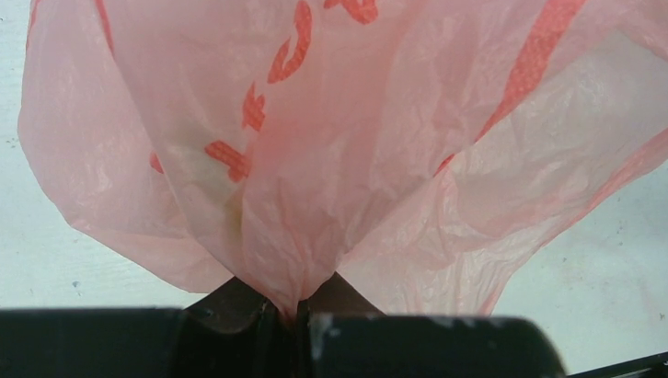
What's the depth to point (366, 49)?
around 21.9 centimeters
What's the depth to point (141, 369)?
around 2.9 centimeters
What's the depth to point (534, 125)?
around 27.8 centimeters
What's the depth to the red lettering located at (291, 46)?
around 20.5 centimeters
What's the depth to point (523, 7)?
around 25.0 centimeters
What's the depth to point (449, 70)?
around 24.1 centimeters
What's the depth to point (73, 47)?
around 17.9 centimeters
